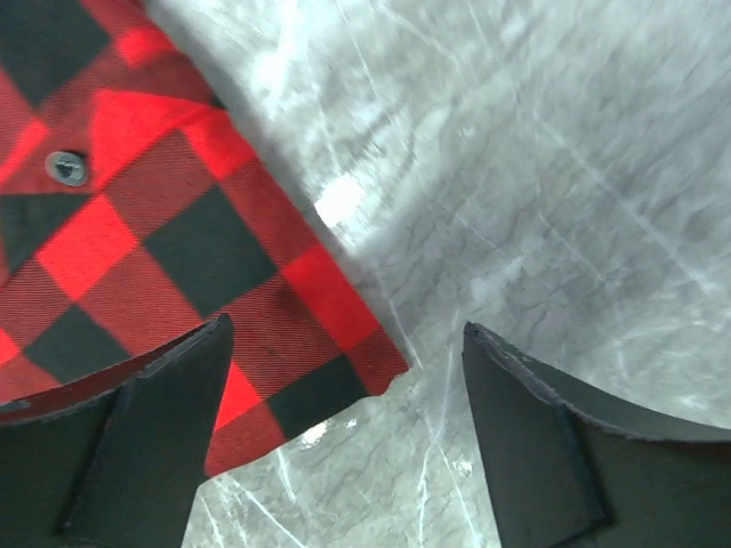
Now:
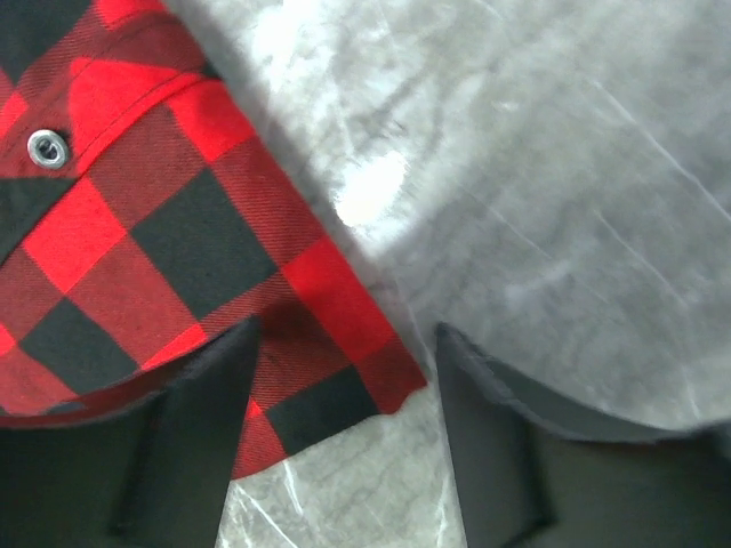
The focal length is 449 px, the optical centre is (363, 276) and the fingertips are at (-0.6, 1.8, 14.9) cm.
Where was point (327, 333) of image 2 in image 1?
[321, 326]
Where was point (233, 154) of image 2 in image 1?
[239, 172]
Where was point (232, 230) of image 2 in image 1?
[237, 237]
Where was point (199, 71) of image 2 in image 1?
[208, 102]
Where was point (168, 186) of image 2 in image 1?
[179, 200]
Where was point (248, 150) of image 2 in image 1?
[251, 168]
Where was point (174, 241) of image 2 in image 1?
[183, 249]
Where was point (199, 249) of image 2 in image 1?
[206, 255]
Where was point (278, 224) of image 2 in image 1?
[277, 232]
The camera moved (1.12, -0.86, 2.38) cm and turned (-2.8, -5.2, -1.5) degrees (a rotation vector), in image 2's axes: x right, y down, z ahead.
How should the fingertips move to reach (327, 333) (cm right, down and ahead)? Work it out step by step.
Match in image 1: (321, 326)
Lens distortion: small
Without the rotation = (321, 326) rotated by (2.8, 5.2, 1.5) degrees = (361, 303)
Shift in x = 361 - 327 = 34 px
Pixels from centre = 361 - 363 = -2 px
Depth = (focal length * move right - pixels from centre * move ahead) / shift = (449 * 1.12 - (-2) * 2.38) / 34 = (502.88 - (-4.76)) / 34 = 507.64 / 34 = 14.9 cm
Right of the camera = (x - centre x) * depth / focal length = (327 - 363) * 14.9 / 449 = -1.2 cm
Down from the camera = (y - centre y) * depth / focal length = (333 - 276) * 14.9 / 449 = 1.9 cm
Offset = (right, down, depth) - fingertips = (-1.2, 1.9, 14.9) - (-0.6, 1.8, 14.9) = (-0.6, 0.1, 0.0) cm
Between the fingers? yes
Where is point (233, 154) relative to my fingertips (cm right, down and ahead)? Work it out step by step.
Match in image 1: (239, 172)
Lens distortion: small
Without the rotation = (239, 172) rotated by (2.8, 5.2, 1.5) degrees = (284, 148)
Shift in x = 284 - 233 = 51 px
Pixels from centre = 284 - 363 = -79 px
Depth = (focal length * move right - pixels from centre * move ahead) / shift = (449 * 1.12 - (-79) * 2.38) / 51 = (502.88 - (-188.02)) / 51 = 690.9 / 51 = 13.5 cm
Right of the camera = (x - centre x) * depth / focal length = (233 - 363) * 13.5 / 449 = -3.9 cm
Down from the camera = (y - centre y) * depth / focal length = (154 - 276) * 13.5 / 449 = -3.7 cm
Offset = (right, down, depth) - fingertips = (-3.9, -3.7, 13.5) - (-0.6, 1.8, 14.9) = (-3.3, -5.5, -1.4) cm
Between the fingers? no
